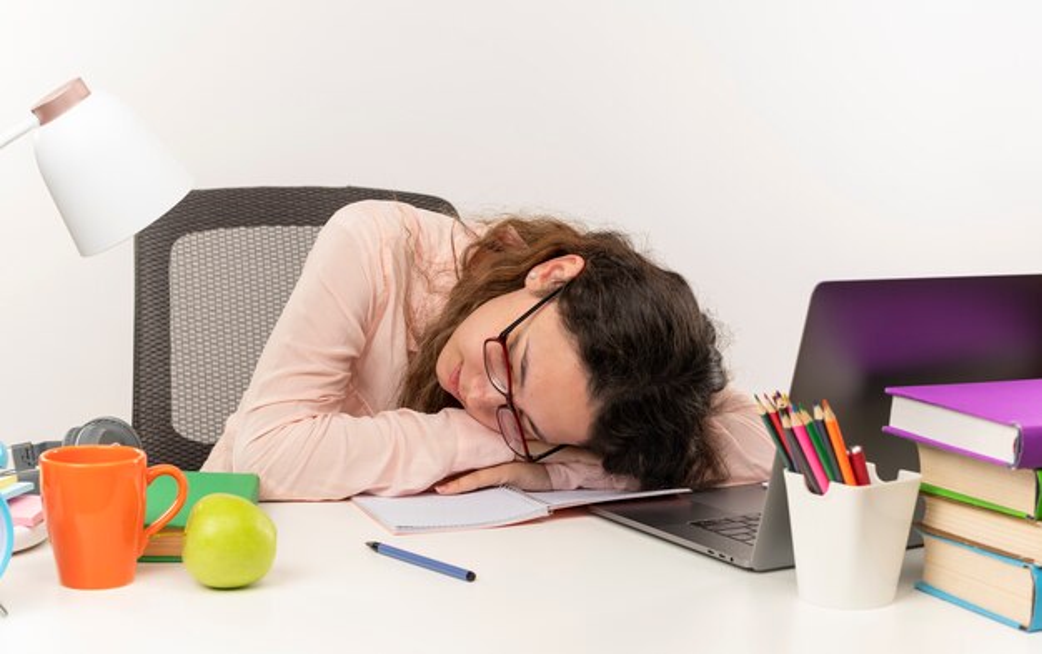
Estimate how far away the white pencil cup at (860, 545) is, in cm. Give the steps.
Edge pixels: (868, 463), (868, 609)
Physical span across the line of sight: about 12.4 cm
Apparent span = 609 - 463 = 146 px
Focal length: about 1250 px
Distance = focal length * physical span / apparent span = 1250 * 12.4 / 146 = 106.2 cm
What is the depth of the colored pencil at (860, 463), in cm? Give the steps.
Edge pixels: (855, 445), (864, 485)
Physical span across the line of sight: about 3.4 cm
Apparent span = sqrt((864 - 855)^2 + (485 - 445)^2) = 41 px
Distance = focal length * physical span / apparent span = 1250 * 3.4 / 41 = 103.7 cm
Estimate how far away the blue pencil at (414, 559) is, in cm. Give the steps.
Edge pixels: (366, 543), (476, 578)
Physical span across the line of sight: about 10.6 cm
Apparent span = sqrt((476 - 366)^2 + (578 - 543)^2) = 115 px
Distance = focal length * physical span / apparent span = 1250 * 10.6 / 115 = 115.2 cm
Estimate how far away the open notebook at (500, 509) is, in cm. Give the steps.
Edge pixels: (363, 512), (690, 490)
Physical span across the line of sight: about 35.8 cm
Apparent span = sqrt((690 - 363)^2 + (512 - 490)^2) = 328 px
Distance = focal length * physical span / apparent span = 1250 * 35.8 / 328 = 136.4 cm
